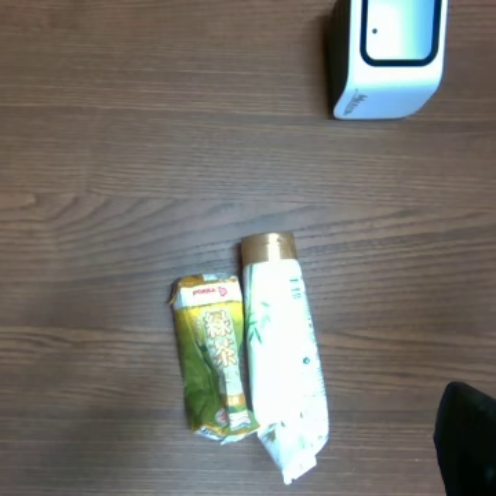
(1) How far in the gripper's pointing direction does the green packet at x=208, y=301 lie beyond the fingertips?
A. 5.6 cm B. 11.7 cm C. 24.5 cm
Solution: C.
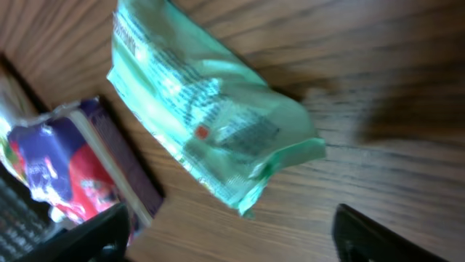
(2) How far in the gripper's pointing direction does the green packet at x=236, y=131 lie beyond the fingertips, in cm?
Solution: 1.8 cm
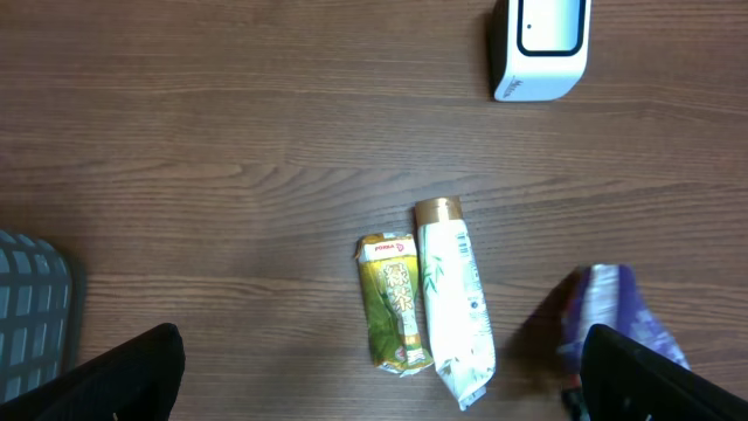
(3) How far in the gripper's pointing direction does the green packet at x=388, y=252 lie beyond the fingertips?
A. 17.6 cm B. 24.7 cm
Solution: B.
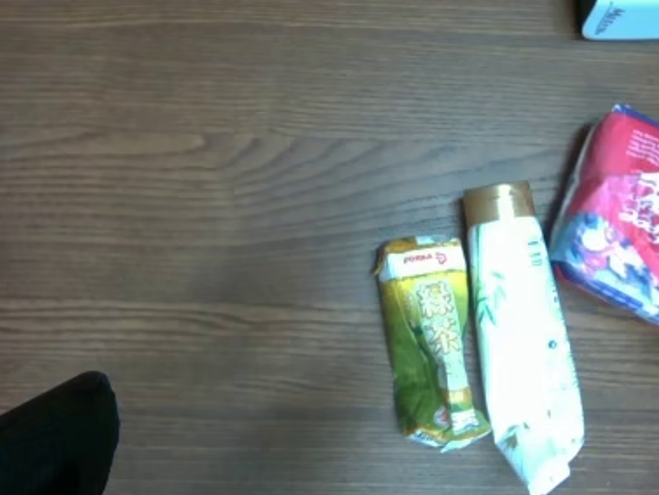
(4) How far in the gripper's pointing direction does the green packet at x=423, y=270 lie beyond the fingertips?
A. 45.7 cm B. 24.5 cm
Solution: B.
